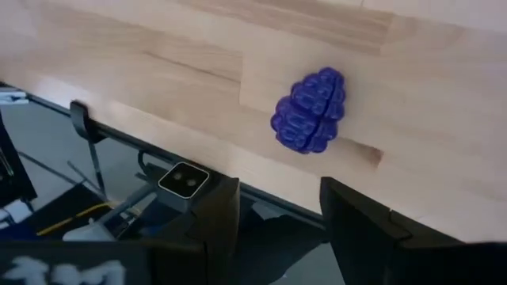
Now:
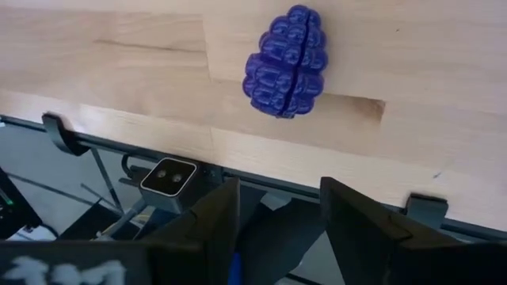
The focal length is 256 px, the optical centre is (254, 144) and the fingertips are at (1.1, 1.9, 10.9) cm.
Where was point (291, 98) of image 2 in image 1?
[311, 140]
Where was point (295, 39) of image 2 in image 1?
[322, 95]
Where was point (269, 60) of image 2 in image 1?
[298, 106]
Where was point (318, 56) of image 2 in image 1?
[338, 110]
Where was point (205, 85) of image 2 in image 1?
[232, 108]
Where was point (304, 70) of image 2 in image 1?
[325, 120]
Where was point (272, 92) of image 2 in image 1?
[296, 132]
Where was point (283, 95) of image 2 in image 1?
[305, 137]
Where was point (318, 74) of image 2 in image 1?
[335, 123]
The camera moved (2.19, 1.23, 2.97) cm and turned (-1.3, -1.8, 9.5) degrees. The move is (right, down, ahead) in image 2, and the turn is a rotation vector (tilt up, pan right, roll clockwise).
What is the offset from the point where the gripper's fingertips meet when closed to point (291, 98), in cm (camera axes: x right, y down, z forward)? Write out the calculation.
Match in image 1: (311, 140)
Lens distortion: small
With the camera's turn undone = (311, 140) rotated by (1.3, 1.8, -9.5) degrees = (318, 124)
Parallax in x = 318 - 291 = 27 px
Pixels from centre = 318 - 254 = 64 px
Depth = (focal length · move right - pixels from centre · move ahead) / parallax = (256 · 2.19 - 64 · 2.97) / 27 = (560.64 - 190.08) / 27 = 370.56 / 27 = 13.7 cm
Right of the camera = (x - centre x) · depth / focal length = (291 - 254) · 13.7 / 256 = 2.0 cm
Down from the camera = (y - centre y) · depth / focal length = (98 - 144) · 13.7 / 256 = -2.5 cm
From the fingertips = (right, down, depth) - fingertips = (2.0, -2.5, 13.7) - (1.1, 1.9, 10.9) = (0.9, -4.4, 2.8) cm
Between the fingers? no
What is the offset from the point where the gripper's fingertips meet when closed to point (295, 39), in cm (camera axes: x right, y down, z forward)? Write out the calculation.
Match in image 1: (322, 95)
Lens distortion: small
With the camera's turn undone = (322, 95) rotated by (1.3, 1.8, -9.5) degrees = (321, 77)
Parallax in y = 77 - 39 = 38 px
Pixels from centre = 77 - 144 = -67 px
Depth = (focal length · move down - pixels from centre · move ahead) / parallax = (256 · 1.23 - (-67) · 2.97) / 38 = (314.88 - (-198.99)) / 38 = 513.87 / 38 = 13.5 cm
Right of the camera = (x - centre x) · depth / focal length = (295 - 254) · 13.5 / 256 = 2.2 cm
Down from the camera = (y - centre y) · depth / focal length = (39 - 144) · 13.5 / 256 = -5.5 cm
From the fingertips = (right, down, depth) - fingertips = (2.2, -5.5, 13.5) - (1.1, 1.9, 10.9) = (1.1, -7.4, 2.6) cm
Between the fingers? no
